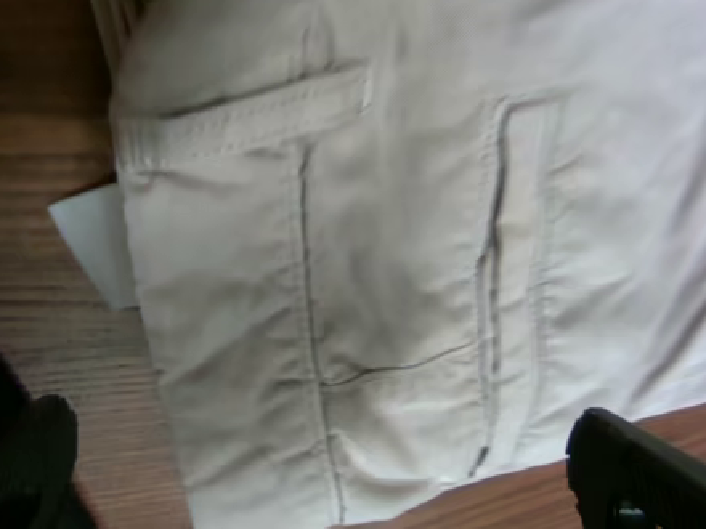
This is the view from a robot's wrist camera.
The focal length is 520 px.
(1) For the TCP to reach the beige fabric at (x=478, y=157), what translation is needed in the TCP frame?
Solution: Right by 0.051 m, up by 0.021 m, forward by 0.096 m
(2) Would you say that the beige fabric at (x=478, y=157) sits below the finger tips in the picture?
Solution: No
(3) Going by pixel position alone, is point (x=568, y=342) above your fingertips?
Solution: Yes
